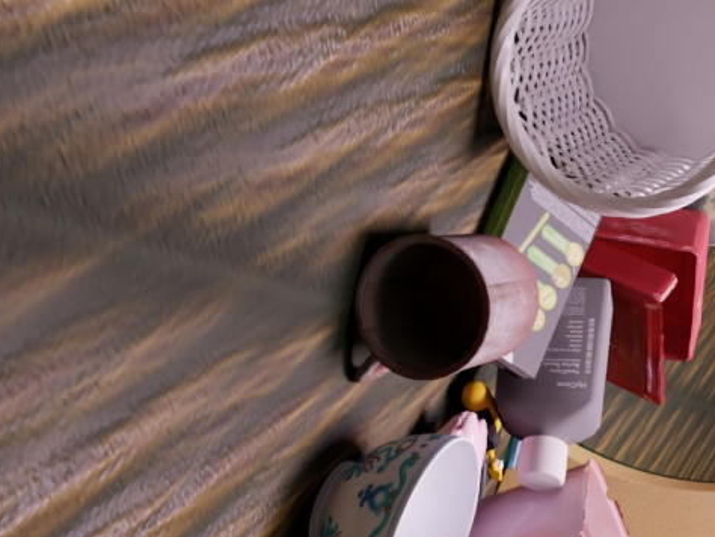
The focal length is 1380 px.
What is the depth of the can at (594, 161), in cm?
113.7
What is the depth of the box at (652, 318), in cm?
123.6
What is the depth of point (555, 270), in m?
1.030
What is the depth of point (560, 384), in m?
1.059
